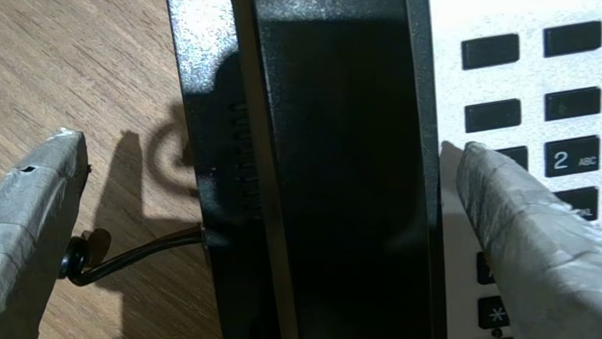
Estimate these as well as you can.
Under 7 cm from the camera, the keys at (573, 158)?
no

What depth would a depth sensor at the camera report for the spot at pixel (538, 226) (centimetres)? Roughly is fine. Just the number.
11

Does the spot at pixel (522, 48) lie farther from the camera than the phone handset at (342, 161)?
yes

